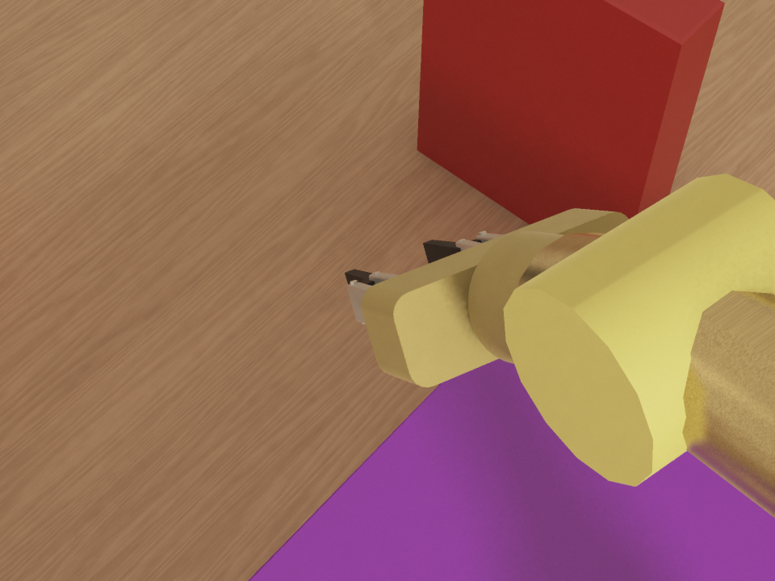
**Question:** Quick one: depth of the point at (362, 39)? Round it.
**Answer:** Approx. 2.4 m

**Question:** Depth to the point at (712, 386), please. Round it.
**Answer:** Approx. 0.5 m

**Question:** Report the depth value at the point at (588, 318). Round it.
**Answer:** Approx. 0.5 m

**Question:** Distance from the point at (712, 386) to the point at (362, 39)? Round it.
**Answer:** Approx. 1.9 m

